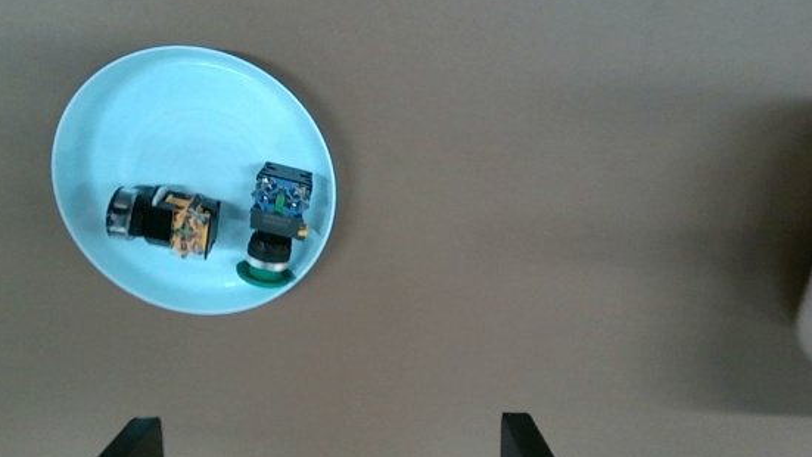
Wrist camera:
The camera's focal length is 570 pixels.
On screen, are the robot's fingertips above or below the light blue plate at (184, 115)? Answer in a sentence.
In the image, the robot's fingertips are below the light blue plate at (184, 115).
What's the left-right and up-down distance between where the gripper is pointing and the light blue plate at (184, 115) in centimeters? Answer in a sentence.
Aligning the claw with the light blue plate in the end effector's frame takes 11.3 centimetres left and 10.5 centimetres up.
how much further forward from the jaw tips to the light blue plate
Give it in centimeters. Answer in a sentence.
To be level with the light blue plate, the gripper must still advance 22.0 centimetres.
